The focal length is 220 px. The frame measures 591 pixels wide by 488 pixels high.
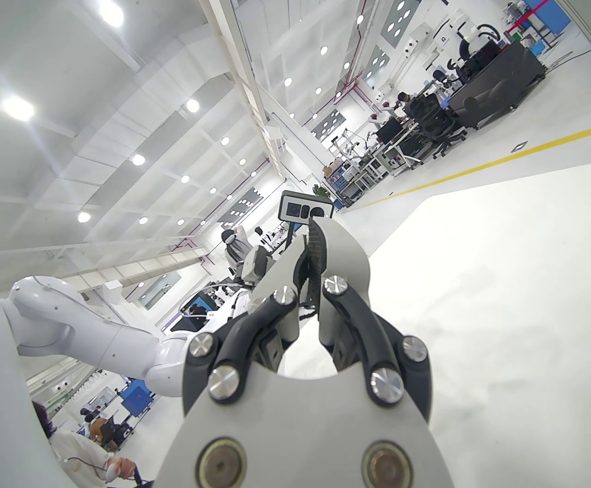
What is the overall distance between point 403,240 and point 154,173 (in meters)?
5.21

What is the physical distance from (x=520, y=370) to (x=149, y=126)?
466.3cm

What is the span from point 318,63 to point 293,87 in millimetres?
838

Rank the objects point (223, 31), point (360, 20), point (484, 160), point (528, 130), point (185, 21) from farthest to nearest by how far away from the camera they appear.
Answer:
1. point (360, 20)
2. point (223, 31)
3. point (185, 21)
4. point (484, 160)
5. point (528, 130)

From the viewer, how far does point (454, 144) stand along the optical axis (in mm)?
3896

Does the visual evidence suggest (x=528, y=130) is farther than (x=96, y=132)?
No

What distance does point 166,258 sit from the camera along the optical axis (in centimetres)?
633.9

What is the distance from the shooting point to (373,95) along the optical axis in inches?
263.61

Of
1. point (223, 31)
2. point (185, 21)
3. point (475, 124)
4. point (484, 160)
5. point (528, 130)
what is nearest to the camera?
point (528, 130)

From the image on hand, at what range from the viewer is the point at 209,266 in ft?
21.54

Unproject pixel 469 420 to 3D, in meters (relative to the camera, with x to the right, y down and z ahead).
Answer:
(0.141, 0.157, 0.172)

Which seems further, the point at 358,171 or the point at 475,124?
the point at 358,171

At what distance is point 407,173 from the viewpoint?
492.2 cm

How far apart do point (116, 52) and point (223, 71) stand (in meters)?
1.70

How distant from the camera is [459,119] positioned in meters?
3.62

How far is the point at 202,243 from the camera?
6738 millimetres

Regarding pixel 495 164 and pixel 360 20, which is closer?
pixel 495 164

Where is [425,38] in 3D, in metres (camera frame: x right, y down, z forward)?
(2.674, -4.261, 4.494)

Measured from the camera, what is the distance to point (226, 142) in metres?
5.52

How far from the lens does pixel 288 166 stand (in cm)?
701.2

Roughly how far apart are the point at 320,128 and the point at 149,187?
5.22 m

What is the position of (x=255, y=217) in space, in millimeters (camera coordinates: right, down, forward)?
(-1371, -511, 6577)

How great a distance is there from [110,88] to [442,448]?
4.34 meters
